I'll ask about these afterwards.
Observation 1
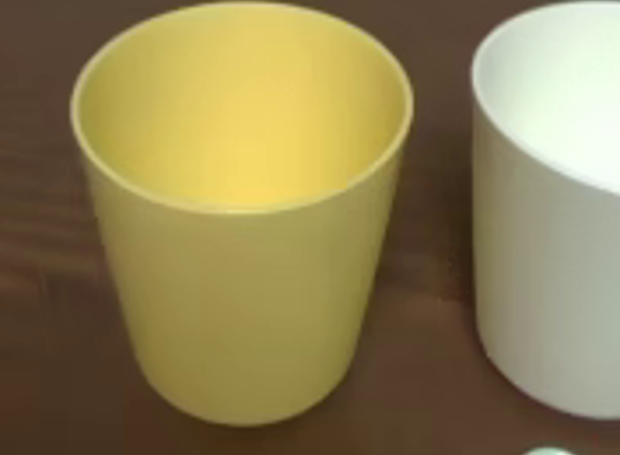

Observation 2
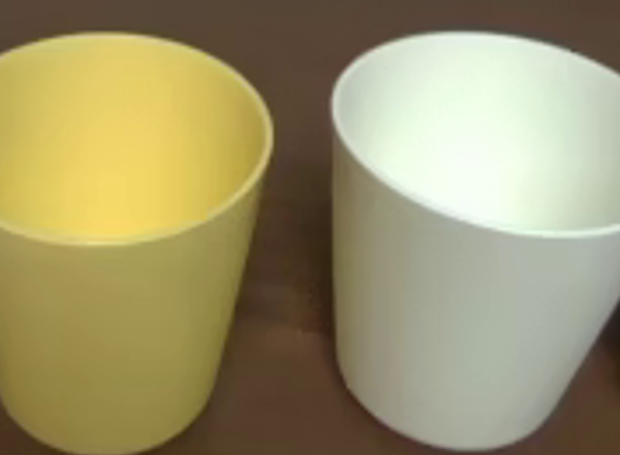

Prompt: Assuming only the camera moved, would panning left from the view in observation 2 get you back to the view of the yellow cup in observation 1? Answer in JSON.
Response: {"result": "yes"}

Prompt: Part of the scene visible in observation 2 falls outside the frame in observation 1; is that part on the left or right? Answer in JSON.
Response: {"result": "right"}

